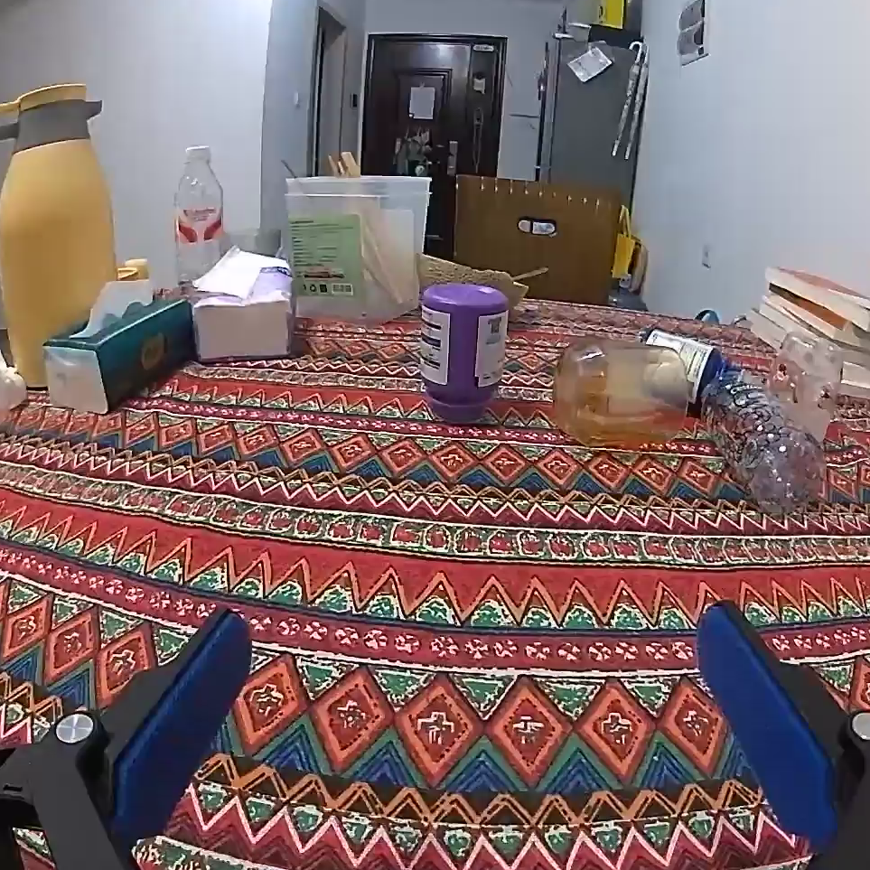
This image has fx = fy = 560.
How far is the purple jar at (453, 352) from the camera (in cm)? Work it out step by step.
True size ~ 6.3 cm
Edge pixels: (418, 350), (504, 355)
Size in pixels = sqrt((504 - 418)**2 + (355 - 350)**2) = 86 px
Distance = focal length * true size / size in pixels = 560 * 6.3 / 86 = 41.0 cm
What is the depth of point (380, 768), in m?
0.18
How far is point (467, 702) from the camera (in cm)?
21.0
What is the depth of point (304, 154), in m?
2.98
